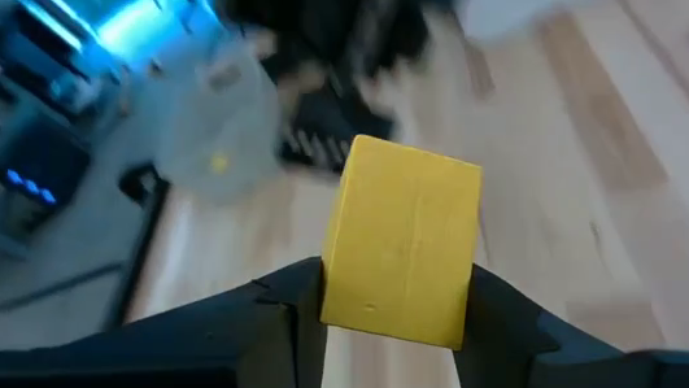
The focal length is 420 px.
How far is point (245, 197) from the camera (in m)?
0.550
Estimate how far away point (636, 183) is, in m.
0.308
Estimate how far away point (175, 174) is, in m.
0.520
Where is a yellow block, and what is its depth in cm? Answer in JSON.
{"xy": [401, 236], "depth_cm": 9.7}
